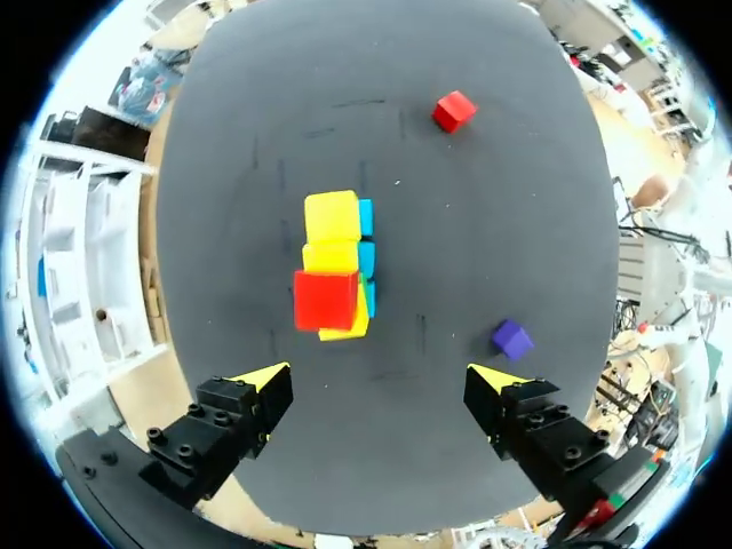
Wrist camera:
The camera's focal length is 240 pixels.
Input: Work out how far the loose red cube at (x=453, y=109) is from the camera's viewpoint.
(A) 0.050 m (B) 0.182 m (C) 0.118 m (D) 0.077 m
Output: B
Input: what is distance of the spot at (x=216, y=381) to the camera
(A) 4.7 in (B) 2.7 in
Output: B
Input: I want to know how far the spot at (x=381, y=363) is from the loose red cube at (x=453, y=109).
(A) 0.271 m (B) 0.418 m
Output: A
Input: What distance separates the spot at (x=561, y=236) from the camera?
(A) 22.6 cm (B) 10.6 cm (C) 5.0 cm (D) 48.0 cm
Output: A
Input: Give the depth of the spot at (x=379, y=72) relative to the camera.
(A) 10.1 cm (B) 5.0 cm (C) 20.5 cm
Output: C
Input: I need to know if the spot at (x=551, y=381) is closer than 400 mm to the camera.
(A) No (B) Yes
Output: B
